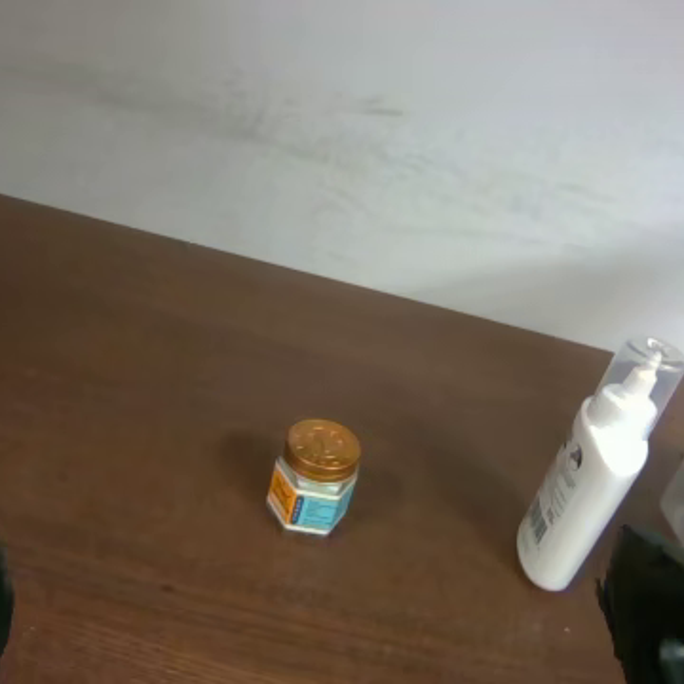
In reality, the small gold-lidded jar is 4.0 cm wide.
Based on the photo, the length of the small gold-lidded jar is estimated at 5.9 cm.
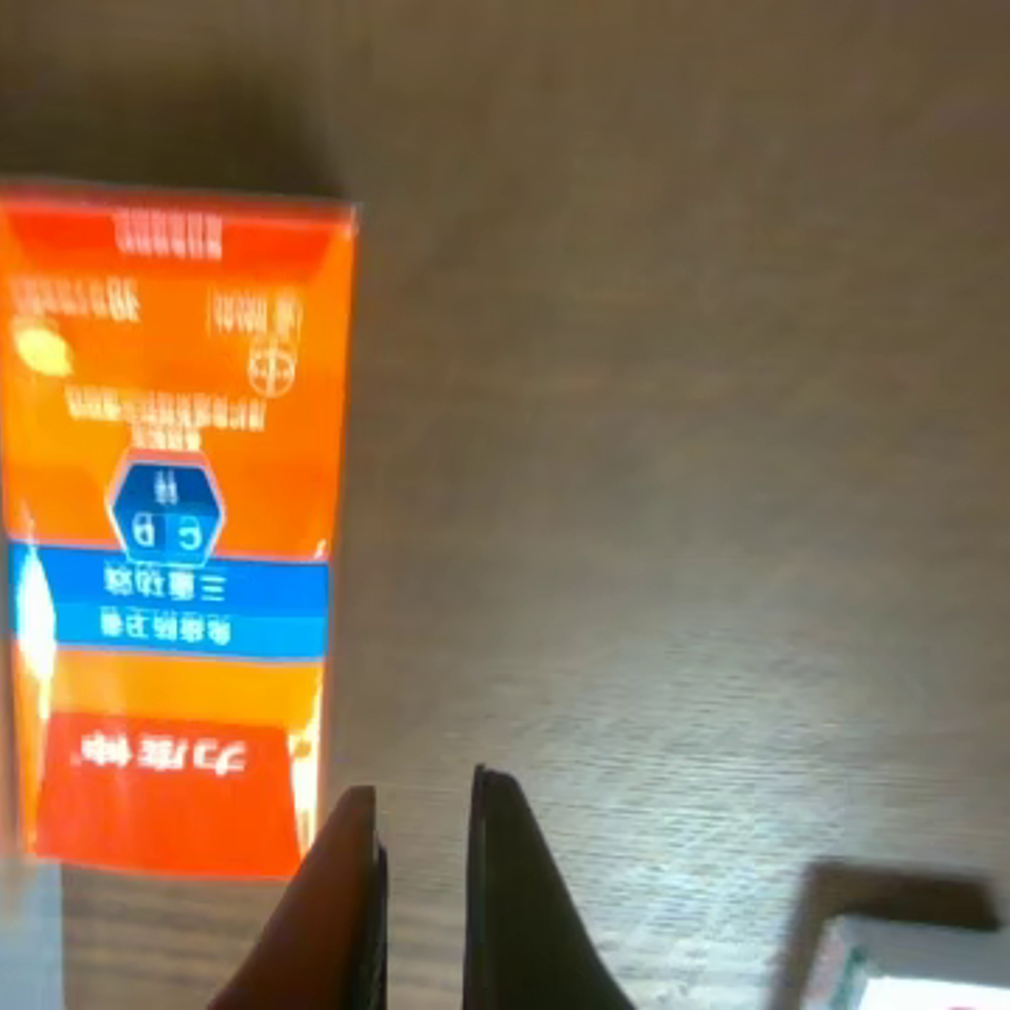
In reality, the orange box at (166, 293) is 6.6 cm wide.
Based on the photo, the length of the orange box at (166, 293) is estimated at 14.6 cm.
